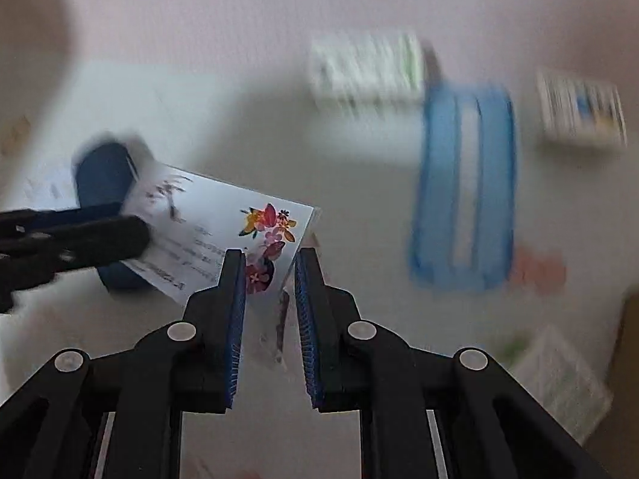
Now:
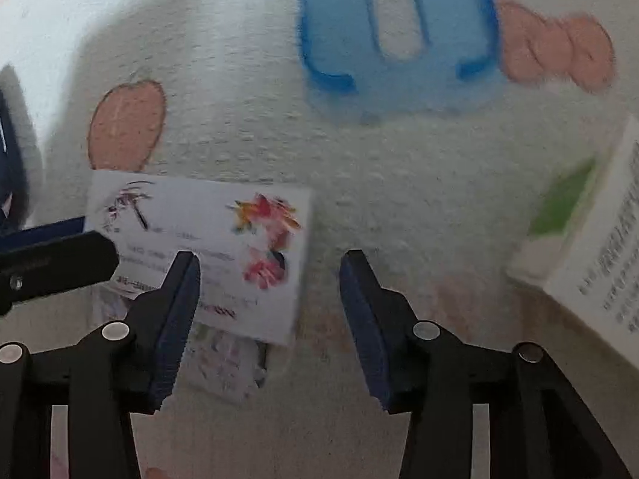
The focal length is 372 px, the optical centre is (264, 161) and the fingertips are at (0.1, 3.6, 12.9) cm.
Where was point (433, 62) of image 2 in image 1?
[473, 267]
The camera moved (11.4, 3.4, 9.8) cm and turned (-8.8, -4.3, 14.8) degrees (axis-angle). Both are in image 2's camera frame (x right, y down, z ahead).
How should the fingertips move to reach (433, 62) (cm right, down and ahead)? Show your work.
Same point in image 1: (473, 267)
Lens distortion: too large to triangulate
Depth ≈ 12.1 cm
Right of the camera ≈ 6.1 cm
Down from the camera ≈ -3.6 cm
From the fingertips = (right, down, depth) - fingertips = (6.1, -3.6, 12.1) - (0.1, 3.6, 12.9) = (6.0, -7.2, -0.8) cm
Would closing now pinch that exact spot? no
